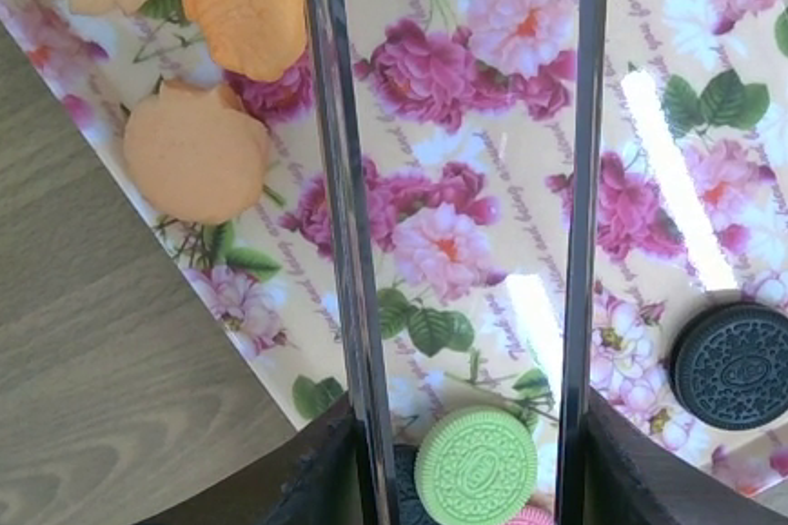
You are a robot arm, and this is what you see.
**If y coordinates were measured upward from the bottom edge of the photo, which of the green round cookie at (478,456) or the black round cookie at (739,356) would have the smaller y?**
the green round cookie

**Which way would a fan aimed from the green round cookie at (478,456) at the black round cookie at (739,356) push the air, right or left as seen by the camera?**
right

**Which image direction, left or right, takes a centred tool away from the black round cookie at (739,356)?**
left

**The orange cookie at (195,149) would linger in the frame longest under a pan in which direction, left or right?**
left

**Pick the item nearer the photo's left edge: the green round cookie at (478,456) or the orange cookie at (195,149)?**
the orange cookie

